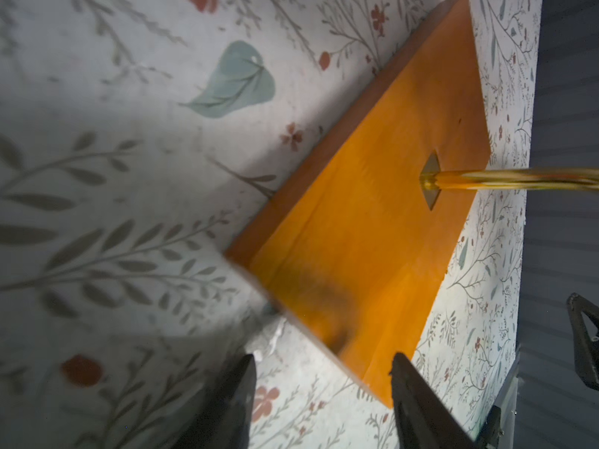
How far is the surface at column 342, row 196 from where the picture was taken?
The camera is 97 millimeters from the surface at column 342, row 196.
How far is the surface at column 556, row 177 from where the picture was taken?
The camera is 102 millimeters from the surface at column 556, row 177.
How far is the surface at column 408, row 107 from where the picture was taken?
The camera is 121 millimeters from the surface at column 408, row 107.
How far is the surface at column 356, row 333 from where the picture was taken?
The camera is 107 millimeters from the surface at column 356, row 333.
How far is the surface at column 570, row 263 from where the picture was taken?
The camera is 439 millimeters from the surface at column 570, row 263.
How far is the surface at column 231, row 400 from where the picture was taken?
The camera is 73 millimeters from the surface at column 231, row 400.
